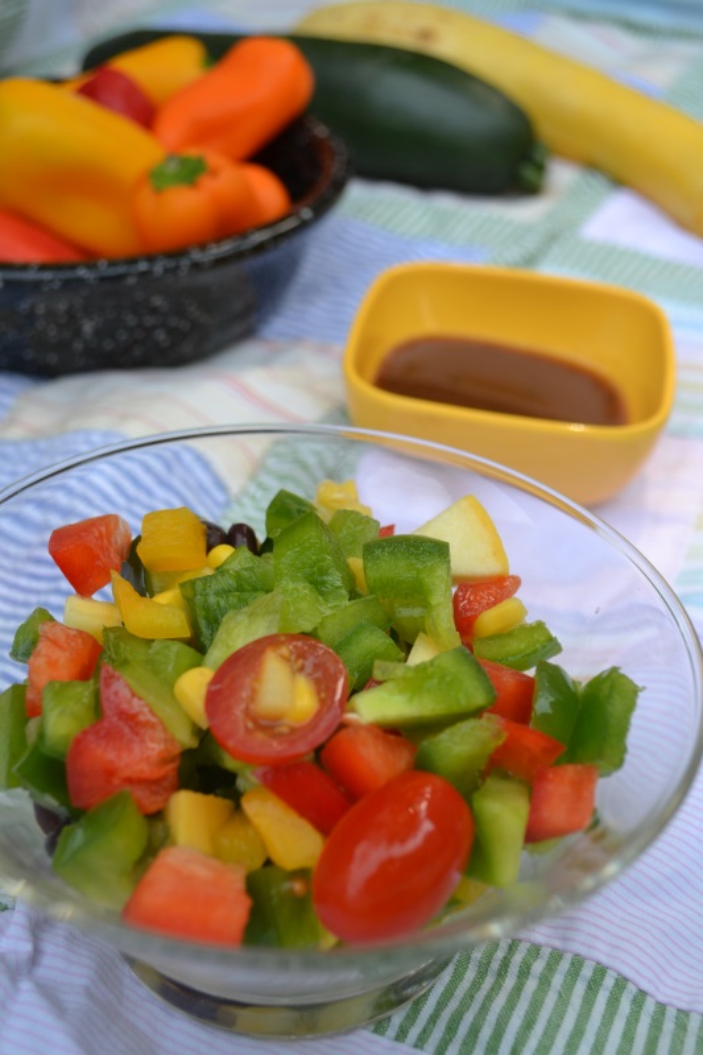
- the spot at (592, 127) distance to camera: 63.6 centimetres
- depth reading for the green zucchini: 61.3 centimetres
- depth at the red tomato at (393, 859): 32.2 centimetres
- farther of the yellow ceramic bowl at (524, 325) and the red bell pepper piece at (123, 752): The yellow ceramic bowl
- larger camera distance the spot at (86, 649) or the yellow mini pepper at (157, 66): The yellow mini pepper at (157, 66)
